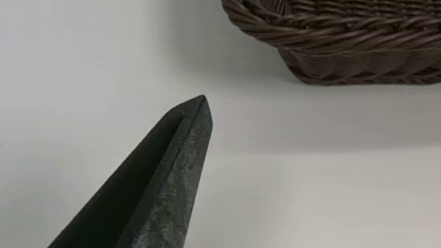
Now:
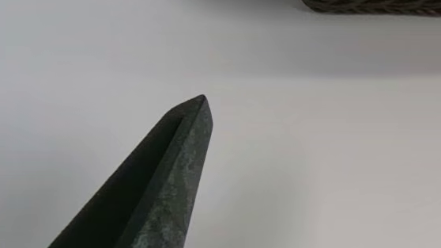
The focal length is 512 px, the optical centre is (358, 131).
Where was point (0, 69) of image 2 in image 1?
out of view
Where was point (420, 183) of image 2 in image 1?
out of view
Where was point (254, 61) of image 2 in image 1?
[247, 137]
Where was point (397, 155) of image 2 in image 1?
[386, 231]
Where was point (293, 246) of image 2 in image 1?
out of view
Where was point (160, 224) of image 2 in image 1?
on the gripper
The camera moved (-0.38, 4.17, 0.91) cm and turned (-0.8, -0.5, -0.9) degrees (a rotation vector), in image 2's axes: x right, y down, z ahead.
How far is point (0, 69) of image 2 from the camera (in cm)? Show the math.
In image 1: out of view, so can't triangulate
Depth ~ 29.5 cm
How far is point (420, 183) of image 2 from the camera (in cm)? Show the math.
In image 1: out of view, so can't triangulate
Depth ~ 28.9 cm
